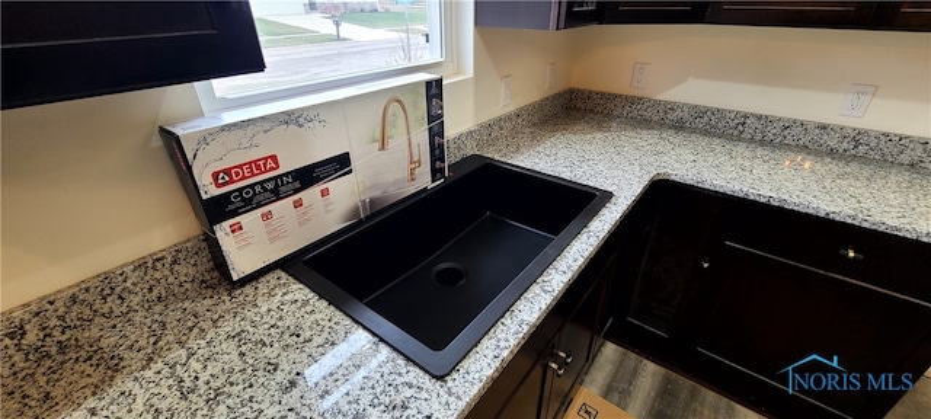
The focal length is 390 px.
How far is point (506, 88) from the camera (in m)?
1.519
